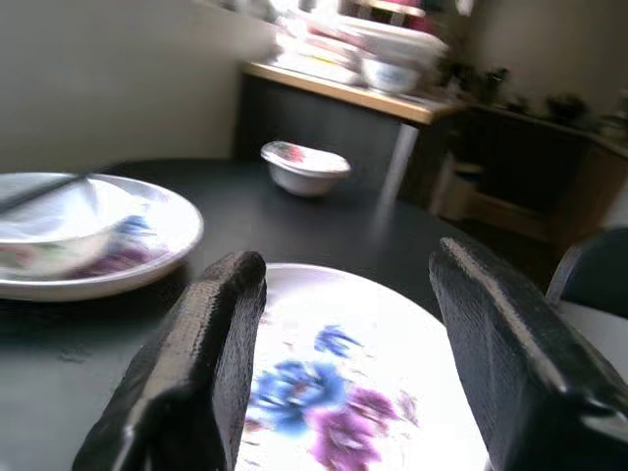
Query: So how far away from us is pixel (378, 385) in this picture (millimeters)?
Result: Approximately 262 mm.
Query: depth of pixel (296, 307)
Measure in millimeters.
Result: Approximately 325 mm.
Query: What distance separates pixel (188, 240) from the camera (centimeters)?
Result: Approximately 36 cm.
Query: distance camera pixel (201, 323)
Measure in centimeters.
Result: Approximately 7 cm.
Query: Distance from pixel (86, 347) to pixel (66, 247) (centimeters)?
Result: Approximately 9 cm.
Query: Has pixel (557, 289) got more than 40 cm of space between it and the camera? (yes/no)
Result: Yes.
